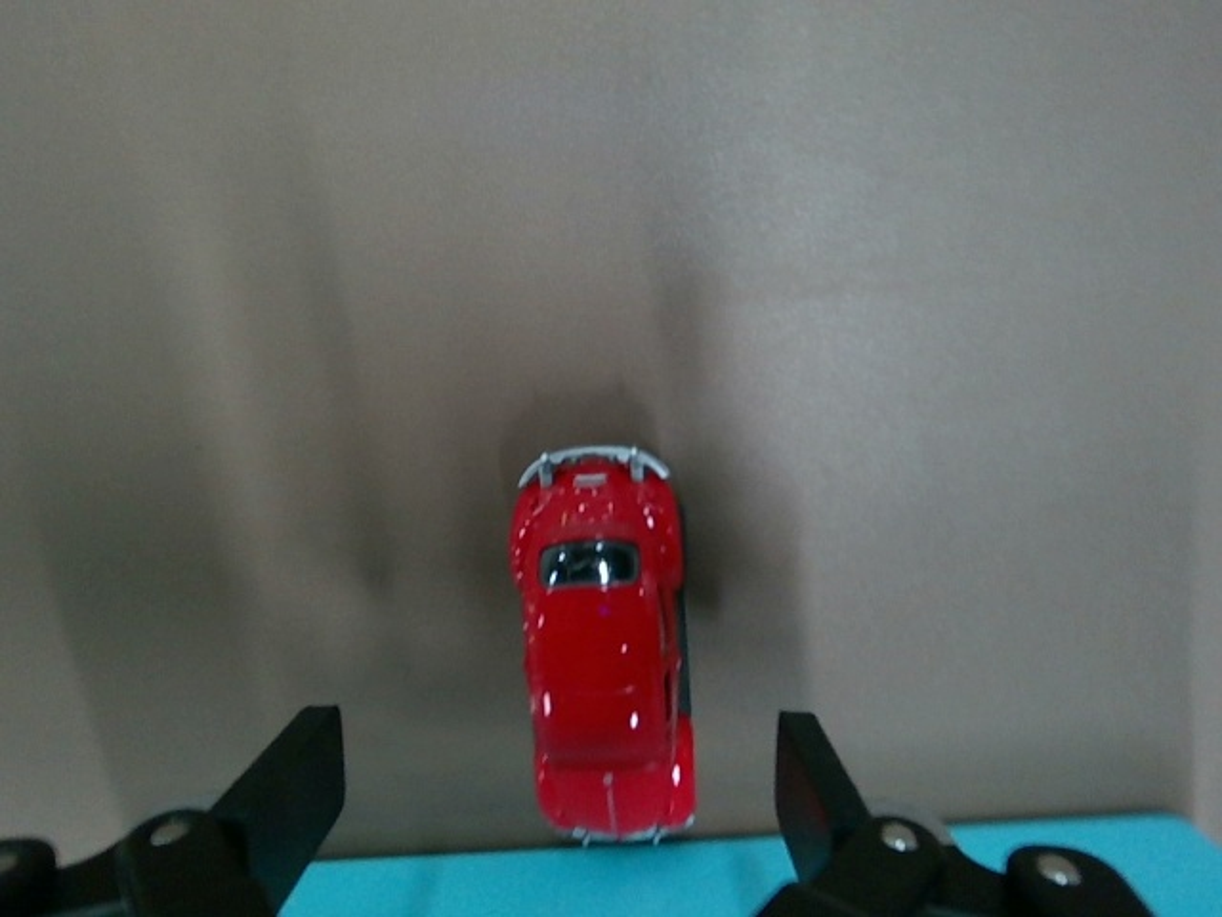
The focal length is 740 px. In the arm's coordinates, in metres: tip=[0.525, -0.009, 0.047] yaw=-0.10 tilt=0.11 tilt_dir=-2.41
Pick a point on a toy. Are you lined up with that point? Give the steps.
Toy: pixel (596, 535)
Spot straight below the gripper: (571, 713)
Error right in the picture ≈ 0.006 m
Error up in the picture ≈ 0.040 m
Picture right, in the arm's axes = (cos(yaw), sin(yaw)) = (cos(-0.10), sin(-0.10)) = (0.995, -0.100)
Picture up, in the arm's axes = (-sin(yaw), cos(yaw)) = (0.100, 0.995)
Move = error right × picture right + error up × picture up = 0.006 × (0.995, -0.100) + 0.040 × (0.100, 0.995) = (0.010, 0.039) m
New position = tip + move = (0.525, -0.009) + (0.010, 0.039) = (0.535, 0.030) m
Distance to move = √(0.010² + 0.039²) = 0.040 m
Lined up (within 0.02 m)? 0.040 ≥ 0.02, so no
